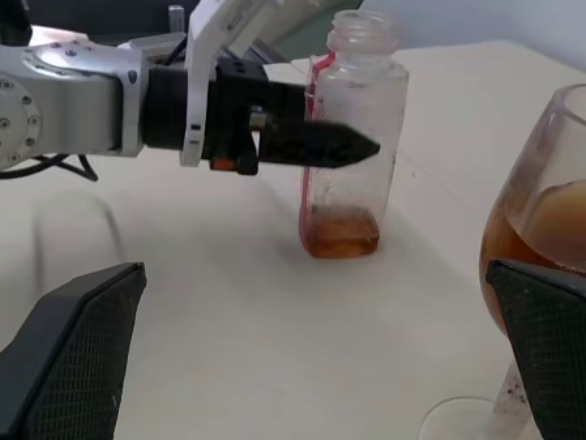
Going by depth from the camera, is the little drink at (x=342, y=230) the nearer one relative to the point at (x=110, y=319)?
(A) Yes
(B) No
(B) No

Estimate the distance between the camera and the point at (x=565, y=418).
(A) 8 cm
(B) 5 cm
(A) 8 cm

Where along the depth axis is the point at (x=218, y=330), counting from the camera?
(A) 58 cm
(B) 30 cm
(B) 30 cm

